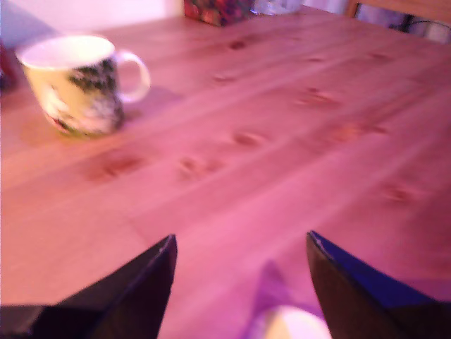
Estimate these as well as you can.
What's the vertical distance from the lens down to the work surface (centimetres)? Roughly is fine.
around 19cm
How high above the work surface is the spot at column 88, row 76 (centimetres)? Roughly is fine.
around 7cm
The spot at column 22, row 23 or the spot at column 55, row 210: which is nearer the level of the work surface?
the spot at column 55, row 210
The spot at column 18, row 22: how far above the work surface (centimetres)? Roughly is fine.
around 4cm
